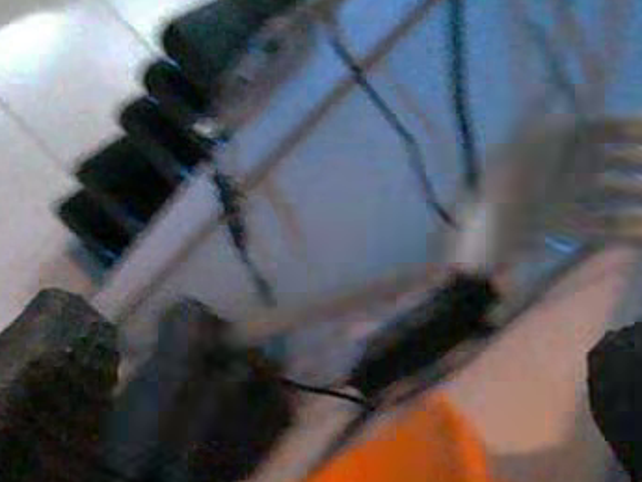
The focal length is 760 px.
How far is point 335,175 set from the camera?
57.0 cm

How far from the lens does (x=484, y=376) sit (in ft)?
1.558

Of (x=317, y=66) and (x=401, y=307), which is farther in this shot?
(x=401, y=307)

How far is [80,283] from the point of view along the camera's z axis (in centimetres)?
89.8

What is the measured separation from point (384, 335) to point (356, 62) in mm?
221

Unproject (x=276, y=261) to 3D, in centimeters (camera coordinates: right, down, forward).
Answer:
(-4.0, 1.9, 65.9)

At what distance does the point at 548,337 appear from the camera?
450mm

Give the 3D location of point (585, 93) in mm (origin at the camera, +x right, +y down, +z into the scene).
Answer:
(158, -88, 455)

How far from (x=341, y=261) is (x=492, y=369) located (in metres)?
0.183

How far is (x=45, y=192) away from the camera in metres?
0.925

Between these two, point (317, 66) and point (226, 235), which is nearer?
point (317, 66)

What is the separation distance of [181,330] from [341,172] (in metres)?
0.358

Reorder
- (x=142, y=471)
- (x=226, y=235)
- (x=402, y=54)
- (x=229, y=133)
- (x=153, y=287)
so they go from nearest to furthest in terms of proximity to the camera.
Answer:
1. (x=142, y=471)
2. (x=402, y=54)
3. (x=229, y=133)
4. (x=226, y=235)
5. (x=153, y=287)

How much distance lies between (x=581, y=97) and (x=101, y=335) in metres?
0.417

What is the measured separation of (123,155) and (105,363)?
2.381ft

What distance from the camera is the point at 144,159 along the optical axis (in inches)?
31.40

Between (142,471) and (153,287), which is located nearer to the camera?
(142,471)

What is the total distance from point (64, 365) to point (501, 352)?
0.433 metres

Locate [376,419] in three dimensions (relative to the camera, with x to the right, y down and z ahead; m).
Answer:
(0.041, 0.133, 0.548)

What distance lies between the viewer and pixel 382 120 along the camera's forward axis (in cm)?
52.3

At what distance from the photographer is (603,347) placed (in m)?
0.102

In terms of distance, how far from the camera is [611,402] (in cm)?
9.9

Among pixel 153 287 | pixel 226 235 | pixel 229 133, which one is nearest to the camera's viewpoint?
pixel 229 133
